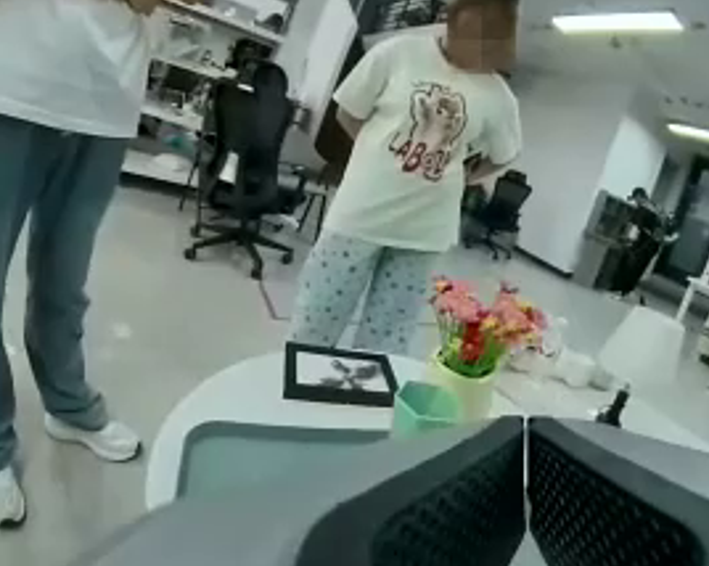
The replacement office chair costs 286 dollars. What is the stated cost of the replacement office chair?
286 dollars

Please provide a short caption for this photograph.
Robot gripper at a table indoors

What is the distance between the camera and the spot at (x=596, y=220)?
4.21 meters

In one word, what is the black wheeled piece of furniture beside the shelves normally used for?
Sitting

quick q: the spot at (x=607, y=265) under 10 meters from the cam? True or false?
true

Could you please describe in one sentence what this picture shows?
Two people stand near a white table holding a framed picture, a green cup and a pot of colourful flowers, in a room with office chairs and shelves, with a gripper visible in the foreground.

